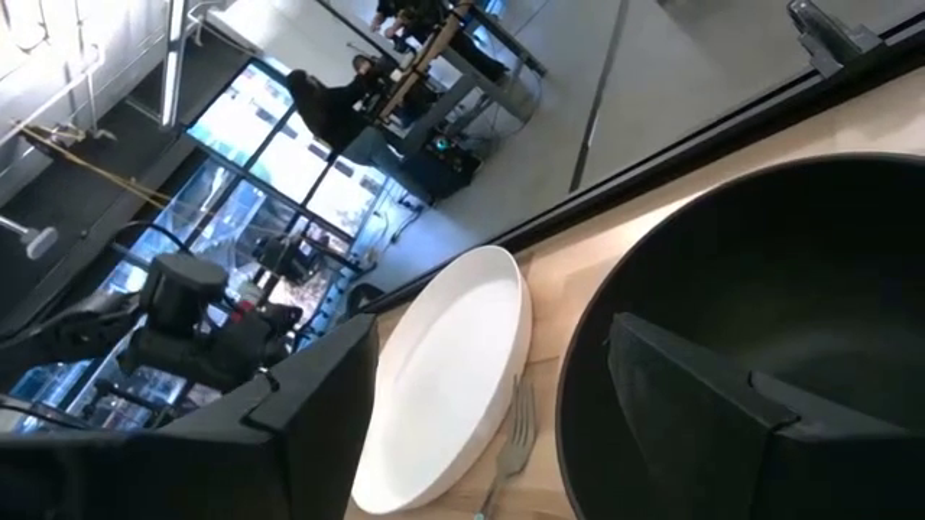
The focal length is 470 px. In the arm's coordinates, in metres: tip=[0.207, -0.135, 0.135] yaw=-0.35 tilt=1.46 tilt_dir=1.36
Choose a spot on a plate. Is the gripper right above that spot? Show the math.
Plate: at (454, 353)
Spot straight below the gripper: below the image
Error right in the image ≈ -0.209 m
Error up in the image ≈ 0.271 m
Image right, in the arm's axes = (cos(yaw), sin(yaw)) = (cos(-0.35), sin(-0.35)) = (0.939, -0.343)
Image up, in the arm's axes = (-sin(yaw), cos(yaw)) = (0.343, 0.939)
Move = error right × image right + error up × image up = -0.209 × (0.939, -0.343) + 0.271 × (0.343, 0.939) = (-0.103, 0.326) m
Goal = tip + move = (0.207, -0.135) + (-0.103, 0.326) = (0.104, 0.191) m
Length of the move = √((-0.103)² + 0.326²) = 0.342 m
Lined up (within 0.02 m)? 0.342 ≥ 0.02, so no
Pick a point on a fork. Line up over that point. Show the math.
Fork: at (522, 434)
Spot straight below the gripper: below the image
Error right in the image ≈ -0.138 m
Error up in the image ≈ 0.131 m
Image right, in the arm's axes = (cos(yaw), sin(yaw)) = (cos(-0.35), sin(-0.35)) = (0.939, -0.343)
Image up, in the arm's axes = (-sin(yaw), cos(yaw)) = (0.343, 0.939)
Move = error right × image right + error up × image up = -0.138 × (0.939, -0.343) + 0.131 × (0.343, 0.939) = (-0.085, 0.170) m
Goal = tip + move = (0.207, -0.135) + (-0.085, 0.170) = (0.122, 0.035) m
Length of the move = √((-0.085)² + 0.170²) = 0.190 m
Lined up already (within 0.02 m)? 0.190 ≥ 0.02, so no
